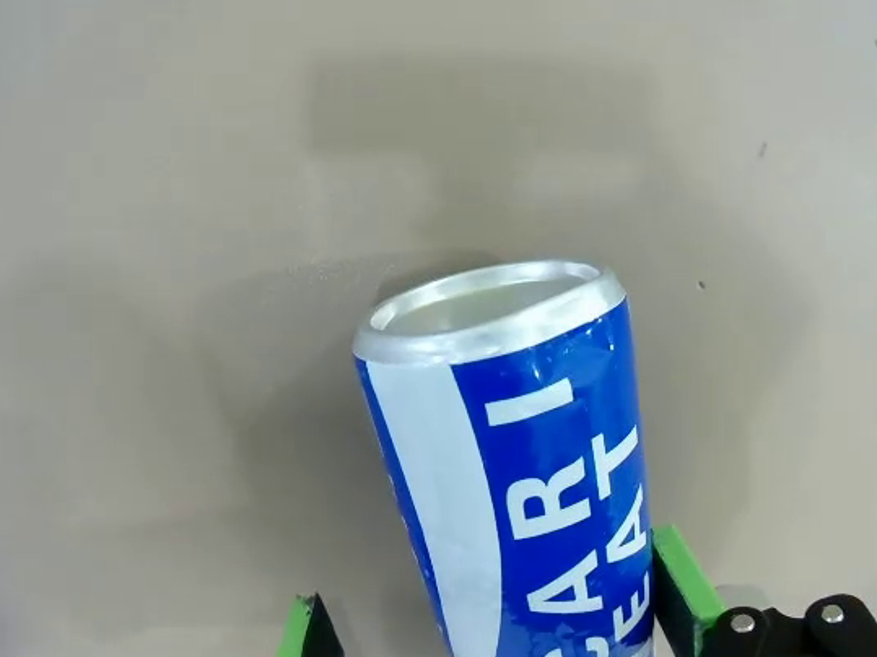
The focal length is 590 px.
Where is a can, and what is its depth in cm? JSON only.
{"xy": [495, 368], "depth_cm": 9.1}
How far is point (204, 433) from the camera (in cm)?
12.9
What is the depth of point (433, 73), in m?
0.11
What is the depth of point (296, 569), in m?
0.14
